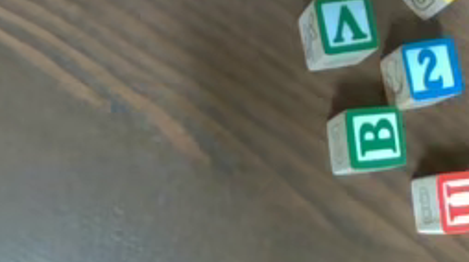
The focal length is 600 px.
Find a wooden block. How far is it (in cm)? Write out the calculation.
Location: (366, 141)
Edge pixels: (330, 144), (403, 135)
Span in the image = sqrt((403 - 330)^2 + (144 - 135)^2) = 74 px
Actual span ≈ 3.7 cm
Depth = focal length * actual span / span in the image = 600 * 3.7 / 74 = 30.0 cm
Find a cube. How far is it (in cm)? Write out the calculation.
Location: (338, 24)
Edge pixels: (301, 36), (376, 24)
Span in the image = sqrt((376 - 301)^2 + (36 - 24)^2) = 76 px
Actual span ≈ 3.9 cm
Depth = focal length * actual span / span in the image = 600 * 3.9 / 76 = 30.8 cm
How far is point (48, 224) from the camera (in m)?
0.295
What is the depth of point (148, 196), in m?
0.305
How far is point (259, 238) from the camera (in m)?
0.315
